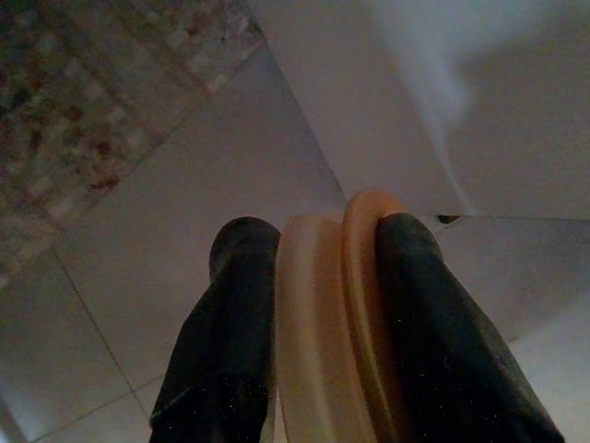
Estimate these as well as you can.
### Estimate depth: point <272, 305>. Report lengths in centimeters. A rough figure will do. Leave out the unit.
7

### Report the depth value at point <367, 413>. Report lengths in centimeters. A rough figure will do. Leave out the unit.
6

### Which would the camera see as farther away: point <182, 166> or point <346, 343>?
point <182, 166>

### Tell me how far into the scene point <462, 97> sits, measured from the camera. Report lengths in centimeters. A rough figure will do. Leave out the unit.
21

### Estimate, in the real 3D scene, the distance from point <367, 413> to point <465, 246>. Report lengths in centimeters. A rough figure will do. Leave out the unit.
63

